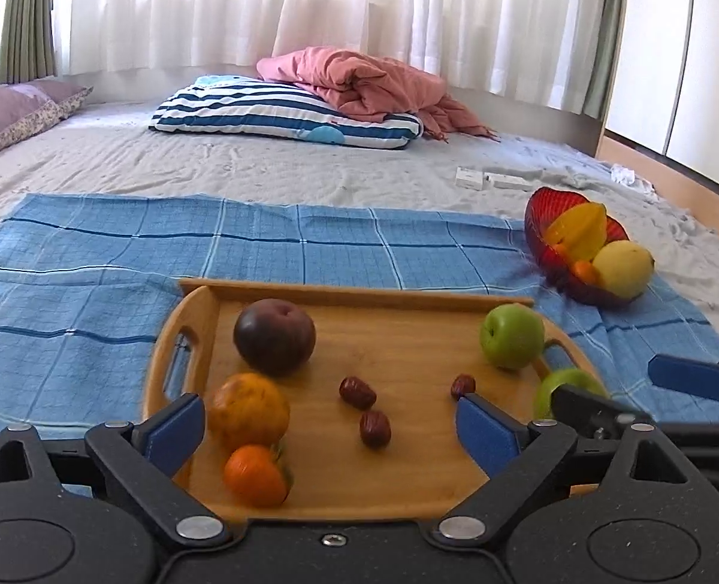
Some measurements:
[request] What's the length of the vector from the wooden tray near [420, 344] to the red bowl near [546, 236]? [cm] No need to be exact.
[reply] 31
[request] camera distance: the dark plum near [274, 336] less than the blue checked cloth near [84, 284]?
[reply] Yep.
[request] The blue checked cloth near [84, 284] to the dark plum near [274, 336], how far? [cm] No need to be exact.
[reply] 24
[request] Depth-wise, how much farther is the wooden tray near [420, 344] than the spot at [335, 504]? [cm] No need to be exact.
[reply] 15
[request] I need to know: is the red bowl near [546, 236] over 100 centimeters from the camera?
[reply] Nope.
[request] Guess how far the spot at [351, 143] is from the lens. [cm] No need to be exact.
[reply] 108
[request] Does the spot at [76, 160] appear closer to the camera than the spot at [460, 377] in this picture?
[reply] Nope.
